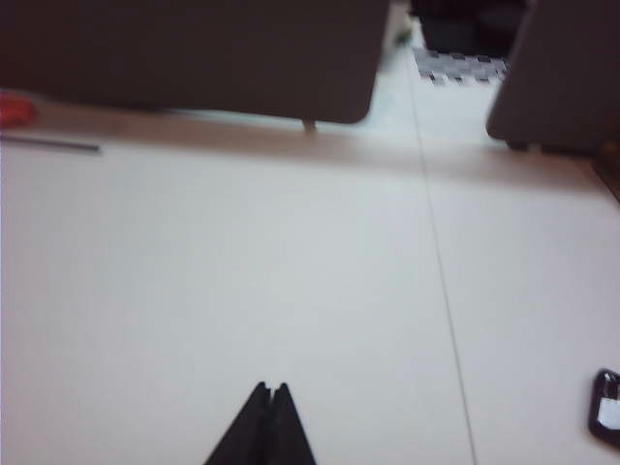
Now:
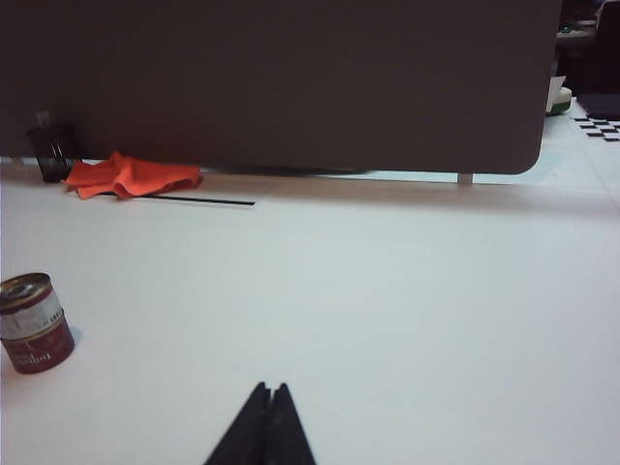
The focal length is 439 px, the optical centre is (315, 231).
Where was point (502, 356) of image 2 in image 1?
[316, 315]
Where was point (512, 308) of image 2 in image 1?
[330, 270]
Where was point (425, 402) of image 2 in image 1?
[256, 362]
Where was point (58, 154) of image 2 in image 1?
out of view
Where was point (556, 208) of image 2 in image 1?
[378, 164]
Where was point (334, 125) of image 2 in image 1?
[182, 66]
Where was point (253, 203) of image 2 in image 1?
[97, 148]
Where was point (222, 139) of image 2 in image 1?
[53, 66]
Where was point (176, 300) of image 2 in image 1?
[27, 278]
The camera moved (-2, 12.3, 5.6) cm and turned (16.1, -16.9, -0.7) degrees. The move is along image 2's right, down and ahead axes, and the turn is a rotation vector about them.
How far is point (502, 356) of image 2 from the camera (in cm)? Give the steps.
In image 1: (316, 315)
Lens distortion: small
With the camera's turn undone = (316, 315) rotated by (-16.1, 16.9, 0.7) degrees = (456, 464)
Parallax in y = 464 - 356 = 108 px
Pixels from centre = 464 - 231 = 233 px
Depth = (focal length * move down - pixels from centre * move ahead) / parallax = (439 * 12.3 - 233 * 5.6) / 108 = (5399.7 - 1304.8) / 108 = 4094.9 / 108 = 37.9 cm
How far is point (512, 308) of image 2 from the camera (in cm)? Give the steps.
In image 1: (330, 270)
Lens distortion: small
With the camera's turn undone = (330, 270) rotated by (-16.1, 16.9, 0.7) degrees = (470, 409)
Parallax in y = 409 - 308 = 101 px
Pixels from centre = 409 - 231 = 178 px
Depth = (focal length * move down - pixels from centre * move ahead) / parallax = (439 * 12.3 - 178 * 5.6) / 101 = (5399.7 - 996.8) / 101 = 4402.9 / 101 = 43.6 cm
